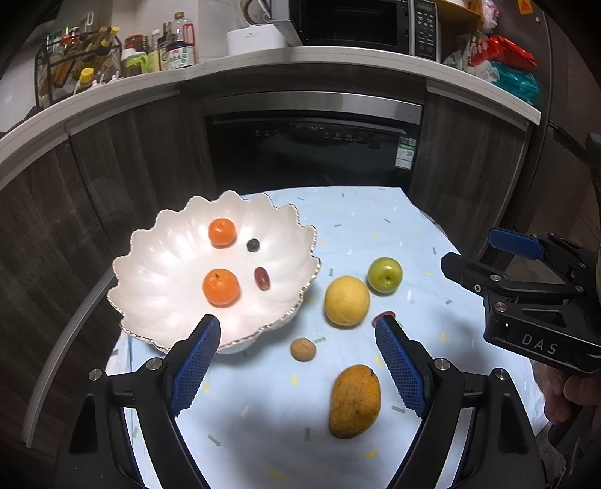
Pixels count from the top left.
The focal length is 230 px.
| farther of the surface at (402, 281) and the surface at (109, 243) | The surface at (109, 243) |
| farther of the surface at (171, 433) and the surface at (257, 335) | The surface at (257, 335) |
| farther of the surface at (366, 406) and the surface at (223, 176) | The surface at (223, 176) |
| depth to the surface at (180, 198) | 24.0 inches |
| Distance (the surface at (109, 243), the surface at (171, 433)) | 20.8 inches |
| true distance the surface at (223, 176) to the surface at (257, 335) | 24.1 inches |
